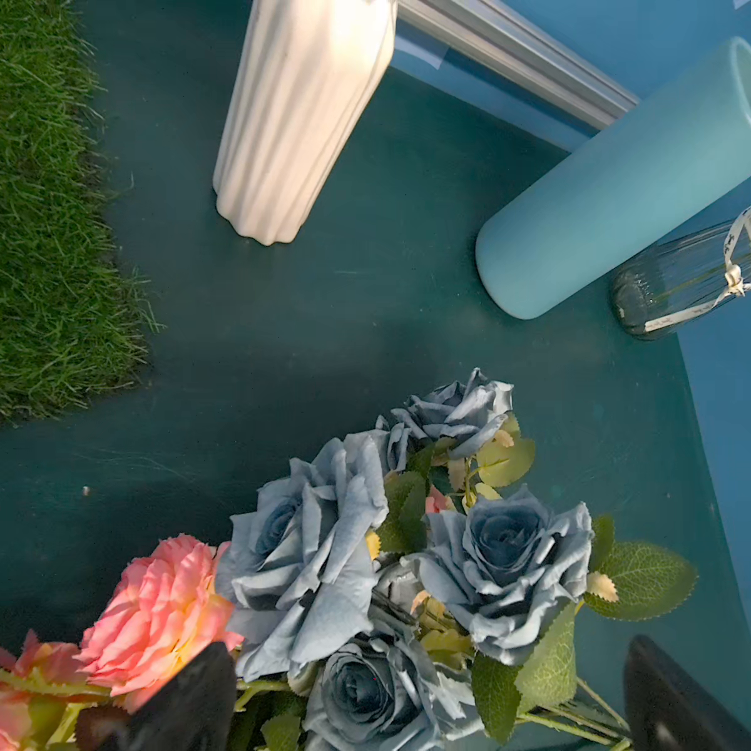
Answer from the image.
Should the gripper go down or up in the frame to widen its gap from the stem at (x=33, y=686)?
up
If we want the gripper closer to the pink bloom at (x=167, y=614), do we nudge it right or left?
left
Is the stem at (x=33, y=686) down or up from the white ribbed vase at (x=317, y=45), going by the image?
down
